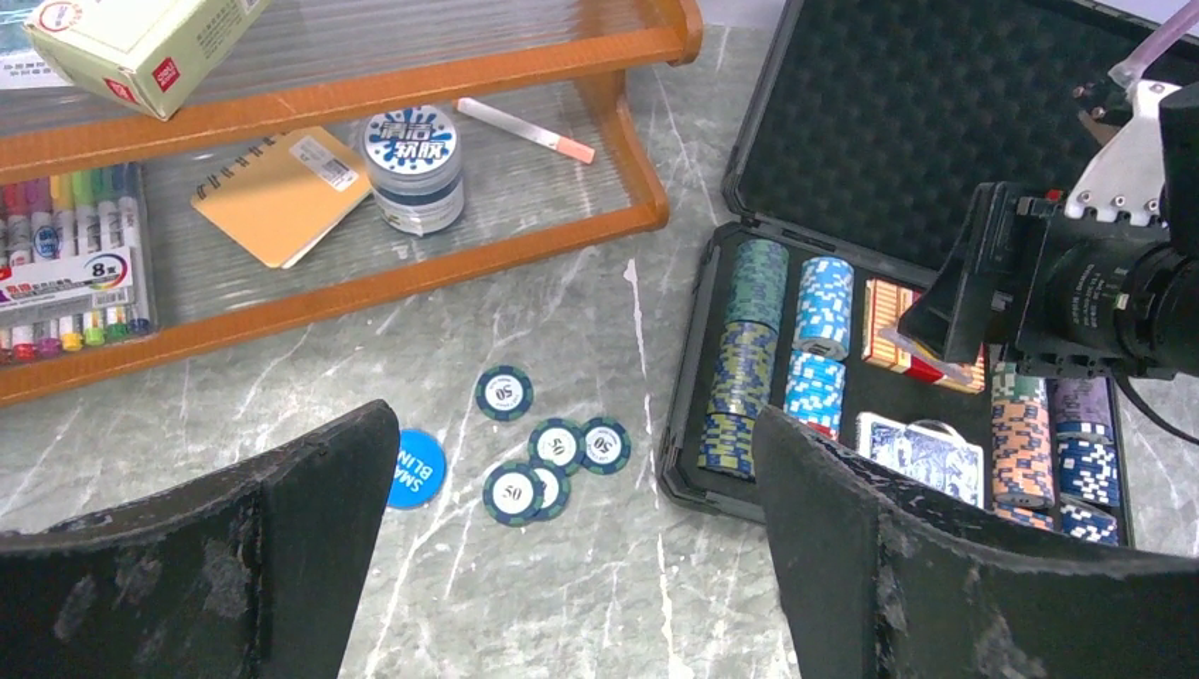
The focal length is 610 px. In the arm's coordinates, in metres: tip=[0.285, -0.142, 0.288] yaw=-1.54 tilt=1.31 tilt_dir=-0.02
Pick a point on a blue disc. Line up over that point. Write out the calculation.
Blue disc: pixel (417, 480)
Going straight down, the gripper lands at: (505, 540)
Offset right in the image: about -0.060 m
Offset up in the image: about 0.035 m
Image right, in the arm's axes = (cos(yaw), sin(yaw)) = (cos(-1.54), sin(-1.54)) = (0.031, -1.000)
Image up, in the arm's axes = (-sin(yaw), cos(yaw)) = (1.000, 0.031)
Move = offset right * image right + offset up * image up = -0.060 * (0.031, -1.000) + 0.035 * (1.000, 0.031) = (0.033, 0.061) m
New position = tip + move = (0.285, -0.142) + (0.033, 0.061) = (0.318, -0.081) m
Length of the move = sqrt(0.033^2 + 0.061^2) = 0.069 m
Lined up to begin with (within 0.02 m)? 0.069 >= 0.02, so no
